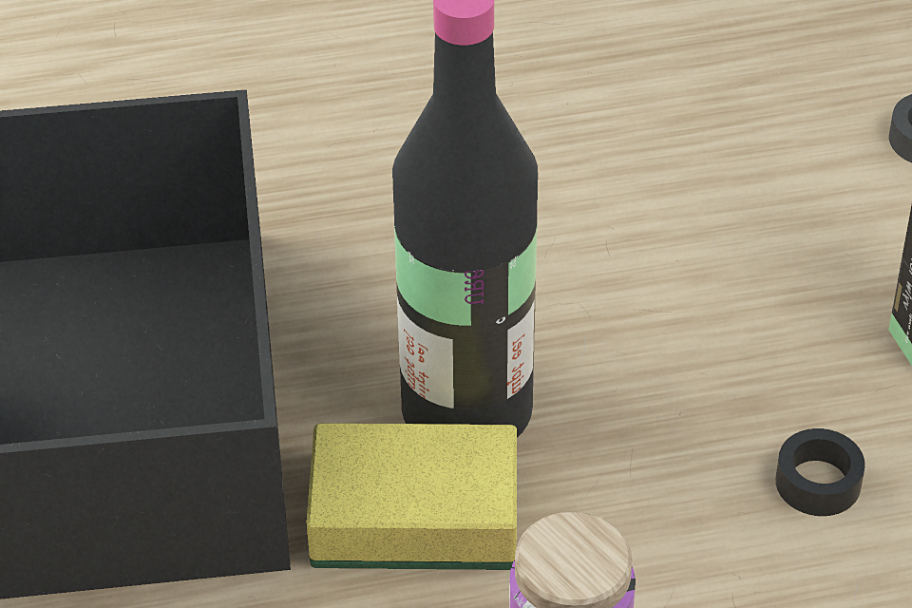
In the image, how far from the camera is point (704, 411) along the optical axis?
4.442ft

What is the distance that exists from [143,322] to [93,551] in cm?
19.7

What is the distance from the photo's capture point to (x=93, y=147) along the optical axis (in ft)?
4.527

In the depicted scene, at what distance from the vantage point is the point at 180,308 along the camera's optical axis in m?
1.410

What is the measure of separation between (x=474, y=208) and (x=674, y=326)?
246 mm

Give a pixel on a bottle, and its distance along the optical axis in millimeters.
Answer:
(465, 239), 1207 millimeters

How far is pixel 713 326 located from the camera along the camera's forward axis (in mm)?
1400

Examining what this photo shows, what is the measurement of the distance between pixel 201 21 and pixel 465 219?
18.27 inches

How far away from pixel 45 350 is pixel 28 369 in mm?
17

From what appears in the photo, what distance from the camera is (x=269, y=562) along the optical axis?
4.172ft

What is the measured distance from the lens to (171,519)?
123.5 cm

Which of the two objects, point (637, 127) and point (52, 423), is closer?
point (52, 423)

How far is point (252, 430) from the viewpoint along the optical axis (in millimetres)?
1192

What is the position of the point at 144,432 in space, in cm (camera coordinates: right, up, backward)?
(-15.8, -6.5, -118.9)

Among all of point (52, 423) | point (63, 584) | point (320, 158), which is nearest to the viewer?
point (63, 584)

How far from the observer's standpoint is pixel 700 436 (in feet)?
4.400

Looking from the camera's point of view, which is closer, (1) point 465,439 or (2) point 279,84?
(1) point 465,439

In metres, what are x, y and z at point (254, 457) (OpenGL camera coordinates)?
(-0.104, -0.079, -1.207)
